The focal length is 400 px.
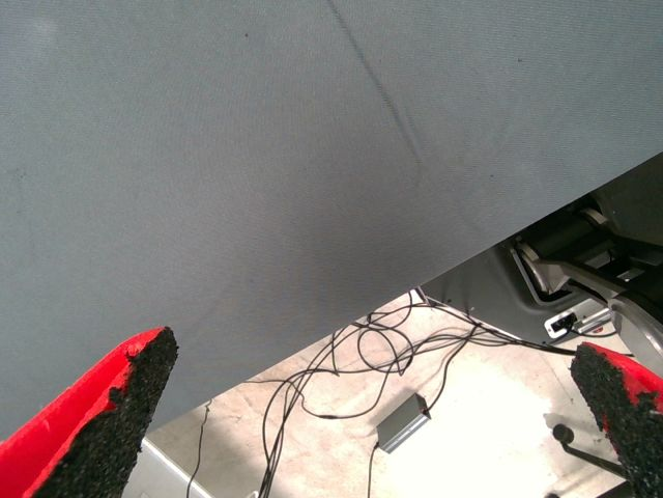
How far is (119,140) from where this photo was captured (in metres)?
0.219

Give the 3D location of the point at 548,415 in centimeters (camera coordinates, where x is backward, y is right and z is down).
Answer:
(-151.1, 79.5, 61.4)

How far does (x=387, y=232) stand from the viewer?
24.7 centimetres

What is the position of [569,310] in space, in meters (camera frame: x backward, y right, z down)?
(-0.936, 0.540, 0.134)

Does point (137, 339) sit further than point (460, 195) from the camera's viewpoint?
No

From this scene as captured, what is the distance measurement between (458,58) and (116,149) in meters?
0.192

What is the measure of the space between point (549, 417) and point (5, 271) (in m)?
1.730

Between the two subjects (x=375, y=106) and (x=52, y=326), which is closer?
(x=375, y=106)

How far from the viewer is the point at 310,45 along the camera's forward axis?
20.6 centimetres

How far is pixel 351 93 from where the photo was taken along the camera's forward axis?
0.216 meters

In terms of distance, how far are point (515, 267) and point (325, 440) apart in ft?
3.339

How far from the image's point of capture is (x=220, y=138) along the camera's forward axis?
0.222 meters

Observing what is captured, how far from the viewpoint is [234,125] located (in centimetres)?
21.9

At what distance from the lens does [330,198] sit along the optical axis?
0.237 meters

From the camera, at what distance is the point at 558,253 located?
80.8 cm

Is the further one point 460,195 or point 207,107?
point 460,195

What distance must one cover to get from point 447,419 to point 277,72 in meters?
1.526

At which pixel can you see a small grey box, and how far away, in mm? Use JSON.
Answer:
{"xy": [401, 421], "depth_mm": 1411}
